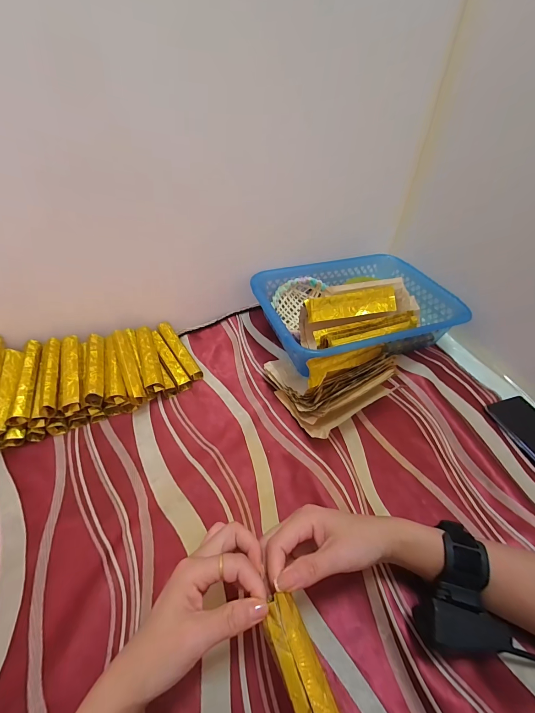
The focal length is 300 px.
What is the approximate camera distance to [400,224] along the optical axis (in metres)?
0.637

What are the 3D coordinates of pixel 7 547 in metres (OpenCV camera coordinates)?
(-0.283, 0.208, 0.327)

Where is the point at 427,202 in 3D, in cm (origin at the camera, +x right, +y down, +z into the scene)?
(30.6, -29.5, 57.9)

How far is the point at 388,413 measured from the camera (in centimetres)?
45.3

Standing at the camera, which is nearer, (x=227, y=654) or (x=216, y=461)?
(x=227, y=654)

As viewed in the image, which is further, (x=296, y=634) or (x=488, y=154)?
(x=488, y=154)

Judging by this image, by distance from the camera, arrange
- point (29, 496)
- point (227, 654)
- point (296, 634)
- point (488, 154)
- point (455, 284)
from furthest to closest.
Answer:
point (455, 284), point (488, 154), point (29, 496), point (227, 654), point (296, 634)

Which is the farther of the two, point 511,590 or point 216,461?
point 216,461

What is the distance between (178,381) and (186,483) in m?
0.157

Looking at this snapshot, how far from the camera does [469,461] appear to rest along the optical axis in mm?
393

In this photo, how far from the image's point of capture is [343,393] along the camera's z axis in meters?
0.411

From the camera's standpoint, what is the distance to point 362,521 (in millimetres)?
269

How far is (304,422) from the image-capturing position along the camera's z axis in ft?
1.379

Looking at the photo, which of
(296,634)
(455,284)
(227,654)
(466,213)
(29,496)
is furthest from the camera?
(455,284)

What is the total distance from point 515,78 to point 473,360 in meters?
0.403

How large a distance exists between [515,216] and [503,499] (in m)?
0.389

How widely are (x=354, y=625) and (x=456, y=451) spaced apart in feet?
0.801

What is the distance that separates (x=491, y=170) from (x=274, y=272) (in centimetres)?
36.4

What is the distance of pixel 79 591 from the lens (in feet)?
0.987

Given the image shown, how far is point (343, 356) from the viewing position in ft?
1.416

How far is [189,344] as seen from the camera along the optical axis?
54.9 centimetres

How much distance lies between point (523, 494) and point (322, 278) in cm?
45.1

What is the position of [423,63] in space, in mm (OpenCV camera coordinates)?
(261, -490, 504)
